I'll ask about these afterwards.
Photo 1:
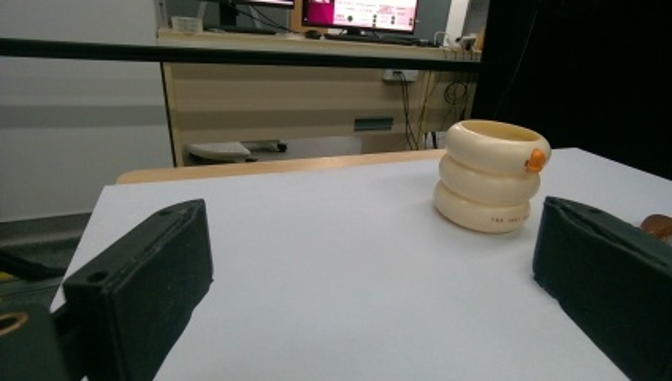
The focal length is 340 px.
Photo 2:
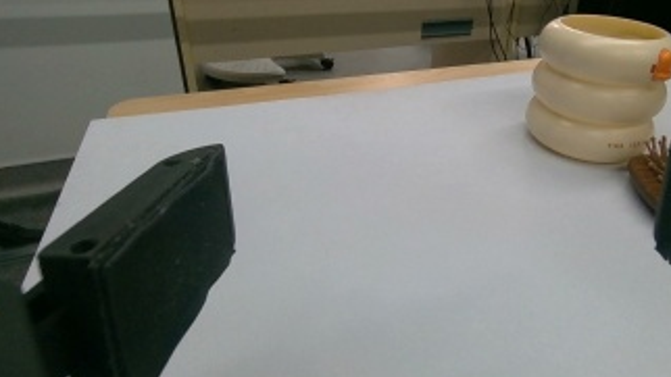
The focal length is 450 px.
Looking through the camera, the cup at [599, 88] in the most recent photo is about 327 mm away.
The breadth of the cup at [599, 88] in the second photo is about 98 mm.
